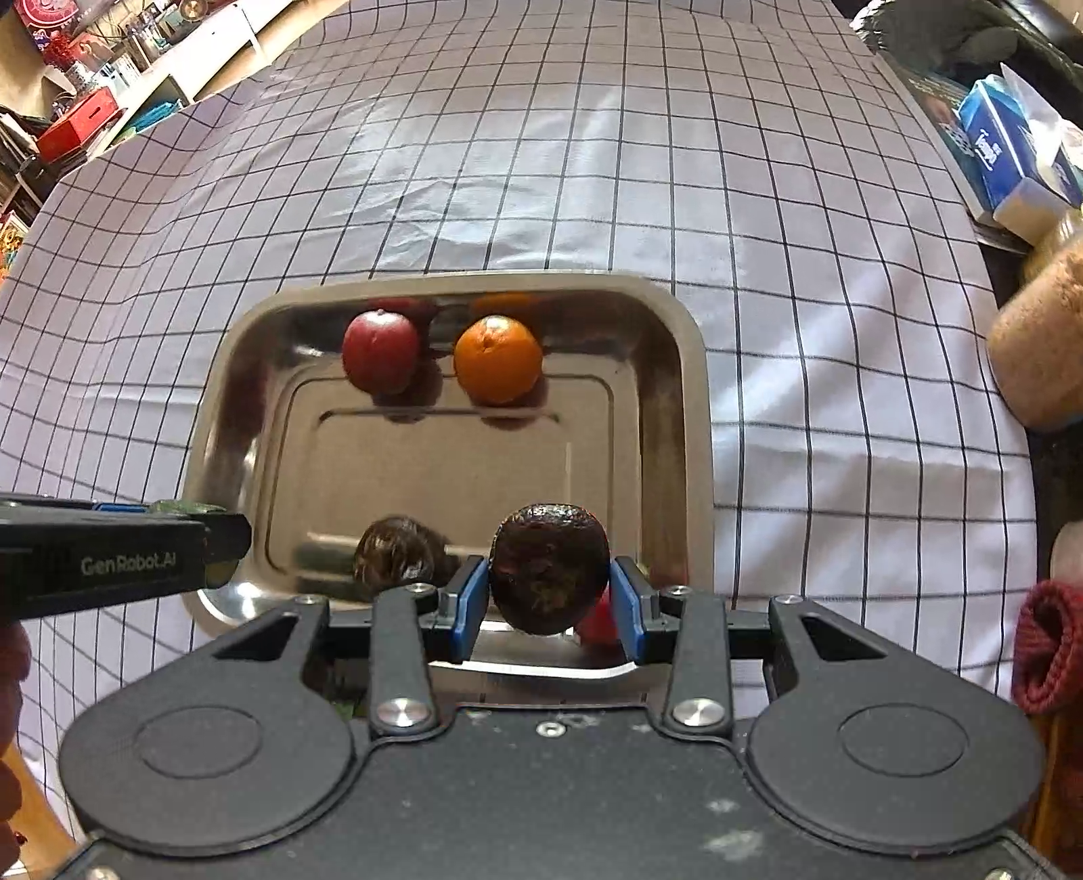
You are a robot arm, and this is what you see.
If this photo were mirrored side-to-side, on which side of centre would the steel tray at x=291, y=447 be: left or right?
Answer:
right
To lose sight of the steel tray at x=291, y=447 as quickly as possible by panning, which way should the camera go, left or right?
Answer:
right
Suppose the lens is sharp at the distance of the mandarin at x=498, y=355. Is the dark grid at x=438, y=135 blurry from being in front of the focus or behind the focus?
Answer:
behind the focus
